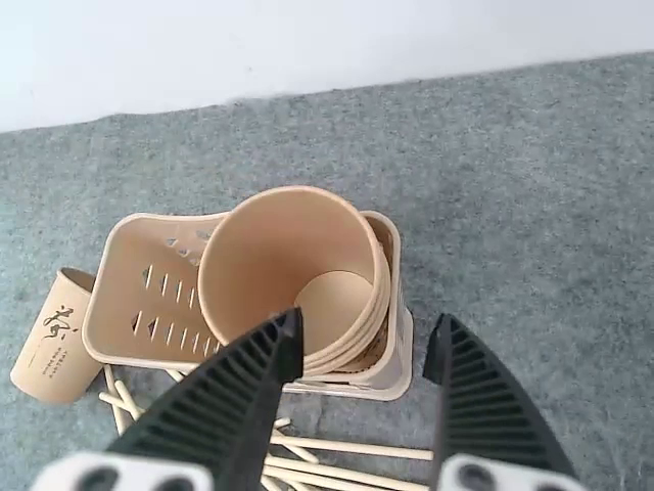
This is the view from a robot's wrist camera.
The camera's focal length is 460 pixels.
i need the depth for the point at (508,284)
The point at (508,284) sits about 34 cm away.

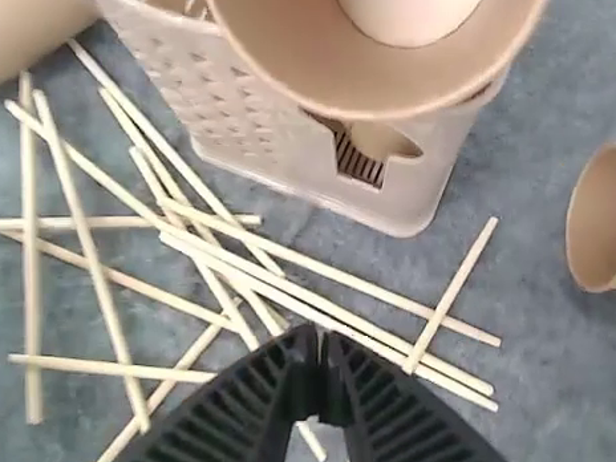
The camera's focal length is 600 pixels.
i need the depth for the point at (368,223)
The point at (368,223) sits about 32 cm away.

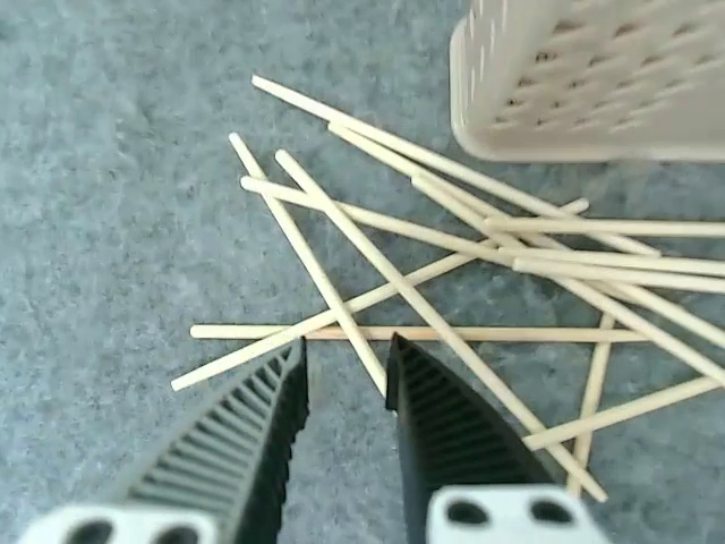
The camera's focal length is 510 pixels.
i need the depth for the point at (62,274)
The point at (62,274) sits about 23 cm away.

